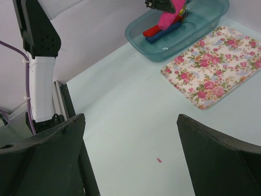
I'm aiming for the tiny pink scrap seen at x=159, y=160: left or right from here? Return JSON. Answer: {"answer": "right"}
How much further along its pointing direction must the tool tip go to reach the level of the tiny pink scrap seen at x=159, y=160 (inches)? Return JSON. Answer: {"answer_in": 2.5}
